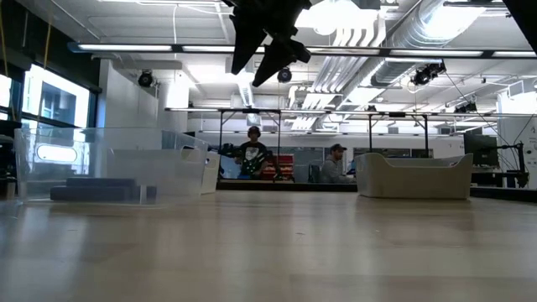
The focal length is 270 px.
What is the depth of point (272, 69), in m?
0.437
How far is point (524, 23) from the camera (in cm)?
39.3
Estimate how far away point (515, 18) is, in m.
0.402
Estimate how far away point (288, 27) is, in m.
0.398
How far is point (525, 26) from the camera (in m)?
0.394
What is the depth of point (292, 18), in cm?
39.4
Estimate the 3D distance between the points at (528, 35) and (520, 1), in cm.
5.0
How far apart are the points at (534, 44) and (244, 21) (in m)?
0.416
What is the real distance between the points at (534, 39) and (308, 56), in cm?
32.1
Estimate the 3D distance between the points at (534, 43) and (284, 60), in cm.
36.0
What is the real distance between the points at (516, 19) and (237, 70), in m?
0.417
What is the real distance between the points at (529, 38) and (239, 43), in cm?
42.0
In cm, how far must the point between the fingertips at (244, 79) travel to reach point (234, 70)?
2.9
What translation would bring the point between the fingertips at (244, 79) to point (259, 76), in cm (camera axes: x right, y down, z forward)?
2.3, -0.8, 1.5
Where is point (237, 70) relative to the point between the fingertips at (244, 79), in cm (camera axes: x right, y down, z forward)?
-0.9, -0.5, -2.8
